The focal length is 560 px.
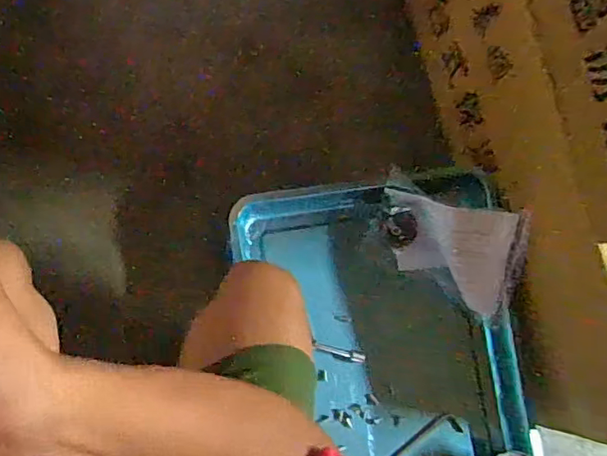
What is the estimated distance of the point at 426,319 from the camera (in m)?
0.86

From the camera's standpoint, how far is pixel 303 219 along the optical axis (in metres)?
0.85

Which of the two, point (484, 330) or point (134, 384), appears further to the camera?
point (484, 330)

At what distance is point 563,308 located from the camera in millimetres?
802

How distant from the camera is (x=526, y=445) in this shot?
2.622 feet

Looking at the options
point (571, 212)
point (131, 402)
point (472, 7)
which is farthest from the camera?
point (472, 7)

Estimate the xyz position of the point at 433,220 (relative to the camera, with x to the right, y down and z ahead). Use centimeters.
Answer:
(17.1, -0.6, 80.4)

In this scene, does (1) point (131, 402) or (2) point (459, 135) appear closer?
(1) point (131, 402)

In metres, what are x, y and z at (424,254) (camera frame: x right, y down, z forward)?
(0.165, 0.041, 0.826)

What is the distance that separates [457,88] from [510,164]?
5.51 inches

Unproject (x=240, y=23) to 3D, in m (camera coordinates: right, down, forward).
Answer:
(-0.108, -0.328, 0.954)

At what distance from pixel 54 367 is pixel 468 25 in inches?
30.26

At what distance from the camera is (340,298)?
0.82 m

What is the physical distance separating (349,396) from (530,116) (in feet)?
1.41

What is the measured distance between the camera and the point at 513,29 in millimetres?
772

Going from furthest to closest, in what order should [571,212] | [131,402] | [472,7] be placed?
1. [472,7]
2. [571,212]
3. [131,402]

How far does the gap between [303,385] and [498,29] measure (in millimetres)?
516

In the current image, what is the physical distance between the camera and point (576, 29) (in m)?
0.69

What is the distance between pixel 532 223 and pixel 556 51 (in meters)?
0.22

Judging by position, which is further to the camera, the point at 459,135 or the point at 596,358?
the point at 459,135

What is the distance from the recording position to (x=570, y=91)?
2.309 feet

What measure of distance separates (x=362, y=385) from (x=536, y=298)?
0.895 feet

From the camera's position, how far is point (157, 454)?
0.28 m
